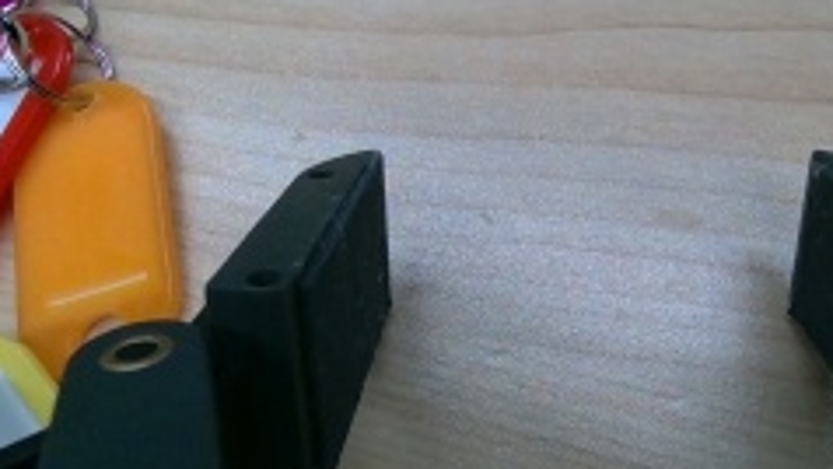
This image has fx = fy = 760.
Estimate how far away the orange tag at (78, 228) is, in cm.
10.1
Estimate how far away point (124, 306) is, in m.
0.103
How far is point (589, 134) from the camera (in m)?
0.121
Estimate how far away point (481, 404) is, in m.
0.100
